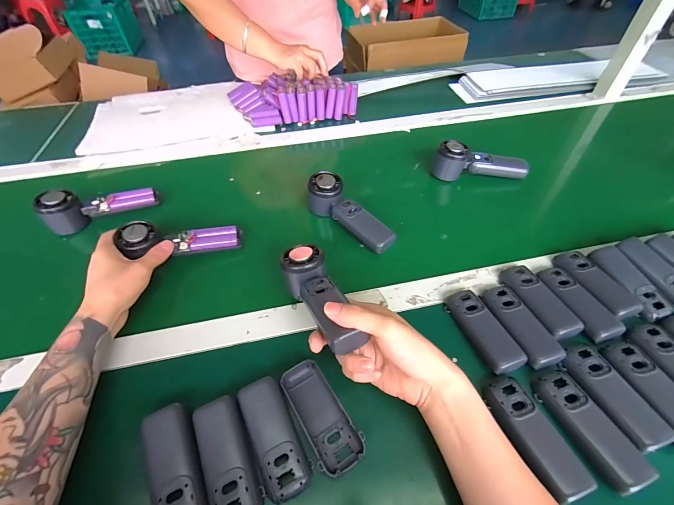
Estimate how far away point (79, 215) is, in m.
0.503
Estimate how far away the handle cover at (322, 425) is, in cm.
32.4
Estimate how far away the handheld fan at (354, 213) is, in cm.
49.3
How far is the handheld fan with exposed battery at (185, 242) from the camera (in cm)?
46.4
